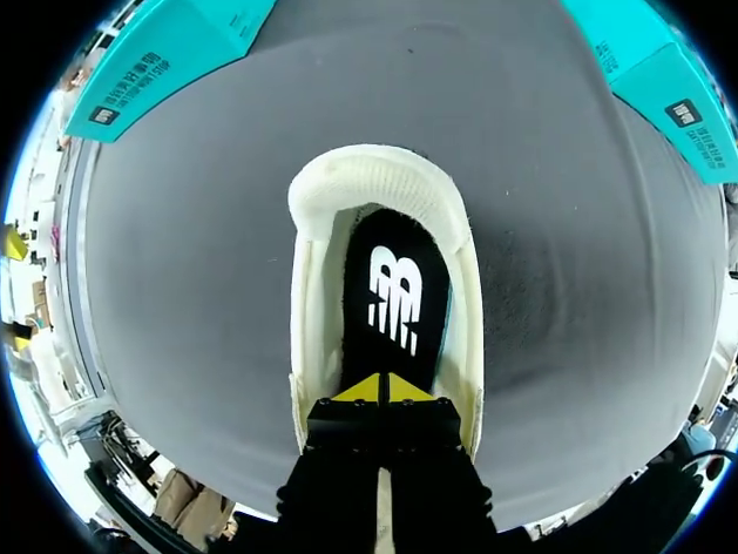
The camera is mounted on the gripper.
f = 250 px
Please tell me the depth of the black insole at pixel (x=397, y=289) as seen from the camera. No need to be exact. Roughly 12cm from the viewpoint.
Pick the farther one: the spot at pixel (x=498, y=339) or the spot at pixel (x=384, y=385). The spot at pixel (x=498, y=339) is deeper.
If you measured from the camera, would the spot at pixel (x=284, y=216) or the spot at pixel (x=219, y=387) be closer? It looks like the spot at pixel (x=284, y=216) is nearer.
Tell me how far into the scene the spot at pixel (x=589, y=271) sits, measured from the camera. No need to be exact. Approximately 15cm.
